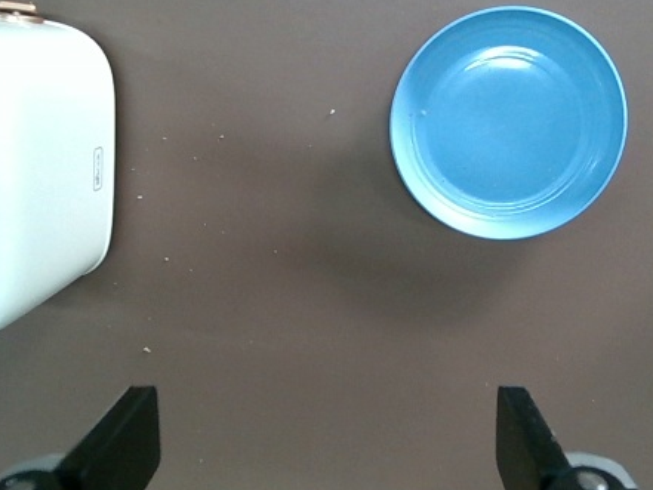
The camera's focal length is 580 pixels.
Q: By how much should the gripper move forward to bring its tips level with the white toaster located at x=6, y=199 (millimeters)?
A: Roughly 218 mm.
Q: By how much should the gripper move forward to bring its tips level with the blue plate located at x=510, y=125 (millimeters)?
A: Roughly 347 mm.
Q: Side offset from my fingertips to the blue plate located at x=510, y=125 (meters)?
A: It's 0.135 m to the right.
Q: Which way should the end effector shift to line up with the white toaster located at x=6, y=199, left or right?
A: It's left for the white toaster located at x=6, y=199.
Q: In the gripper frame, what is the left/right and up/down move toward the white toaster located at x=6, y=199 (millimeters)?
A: Move 230 mm to the left and 31 mm up.
